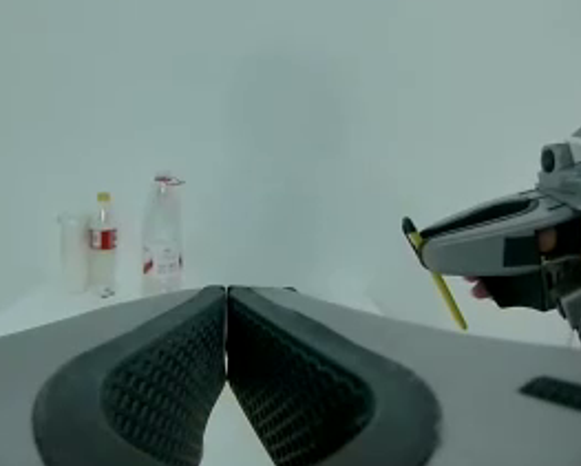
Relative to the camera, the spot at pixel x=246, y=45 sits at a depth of 0.694 metres.
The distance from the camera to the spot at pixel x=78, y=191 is 0.716 metres.
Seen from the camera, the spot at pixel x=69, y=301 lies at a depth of 0.682 metres.
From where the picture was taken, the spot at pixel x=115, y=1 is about 0.613 metres away.
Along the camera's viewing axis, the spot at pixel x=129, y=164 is 0.721 metres out.
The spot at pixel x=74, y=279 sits 0.719 metres from the camera.
